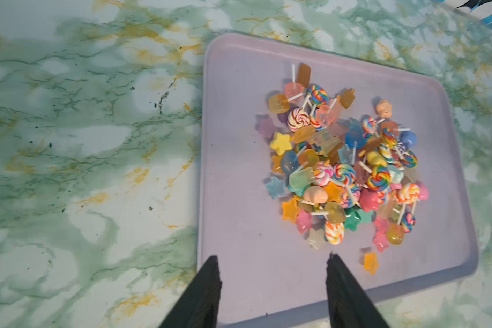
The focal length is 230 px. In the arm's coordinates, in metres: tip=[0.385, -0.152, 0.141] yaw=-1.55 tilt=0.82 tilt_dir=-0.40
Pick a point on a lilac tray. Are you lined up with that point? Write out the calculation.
Lilac tray: at (273, 272)
Spot straight below the gripper: (211, 232)
Offset right in the image ≈ 0.062 m
Offset up in the image ≈ -0.037 m
Image right, in the arm's axes = (cos(yaw), sin(yaw)) = (cos(-1.55), sin(-1.55)) = (0.021, -1.000)
Image up, in the arm's axes = (-sin(yaw), cos(yaw)) = (1.000, 0.021)
Move = offset right · image right + offset up · image up = 0.062 · (0.021, -1.000) + (-0.037) · (1.000, 0.021) = (-0.036, -0.063) m
Goal = tip + move = (0.385, -0.152) + (-0.036, -0.063) = (0.349, -0.215) m
Distance to move = √((-0.036)² + (-0.063)²) = 0.073 m
Lined up (within 0.02 m)? 0.073 ≥ 0.02, so no
